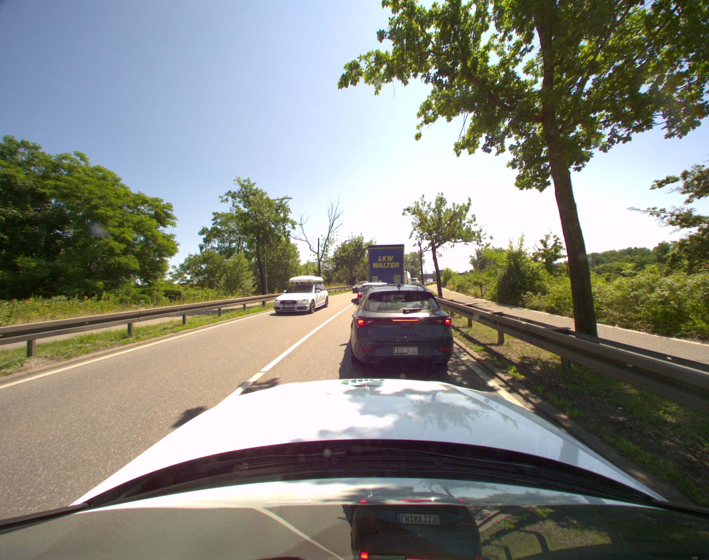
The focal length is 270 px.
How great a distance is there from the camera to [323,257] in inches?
1119

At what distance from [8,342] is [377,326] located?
6.33 m

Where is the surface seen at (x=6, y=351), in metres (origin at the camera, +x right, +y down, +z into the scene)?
(-7.41, 1.52, 5.57)

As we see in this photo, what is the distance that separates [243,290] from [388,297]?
23.5 m

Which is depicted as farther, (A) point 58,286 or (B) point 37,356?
(A) point 58,286

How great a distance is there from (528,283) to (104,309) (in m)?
21.8

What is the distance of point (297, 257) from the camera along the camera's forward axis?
101 feet

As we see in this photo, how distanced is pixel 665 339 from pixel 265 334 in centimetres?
926

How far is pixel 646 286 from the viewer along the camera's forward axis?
6560mm

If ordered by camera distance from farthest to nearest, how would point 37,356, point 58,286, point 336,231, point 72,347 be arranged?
point 336,231 → point 58,286 → point 72,347 → point 37,356

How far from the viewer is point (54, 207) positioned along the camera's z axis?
739 inches

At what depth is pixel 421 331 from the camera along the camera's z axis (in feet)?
13.1

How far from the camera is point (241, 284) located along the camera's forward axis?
2582 cm

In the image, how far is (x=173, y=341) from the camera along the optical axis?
6.83 m

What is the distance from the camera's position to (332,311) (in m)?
13.4

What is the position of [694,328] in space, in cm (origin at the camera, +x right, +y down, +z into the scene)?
(693, 103, 549)

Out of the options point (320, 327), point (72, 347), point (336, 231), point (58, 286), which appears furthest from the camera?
point (336, 231)

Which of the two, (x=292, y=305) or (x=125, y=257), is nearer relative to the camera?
(x=292, y=305)

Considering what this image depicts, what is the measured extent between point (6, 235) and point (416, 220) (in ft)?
78.5

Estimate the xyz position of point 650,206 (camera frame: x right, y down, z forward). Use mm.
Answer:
(12376, -3005, 11284)

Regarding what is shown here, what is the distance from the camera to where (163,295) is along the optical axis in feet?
67.2

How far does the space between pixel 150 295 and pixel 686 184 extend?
99.7ft

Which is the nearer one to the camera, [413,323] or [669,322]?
[413,323]
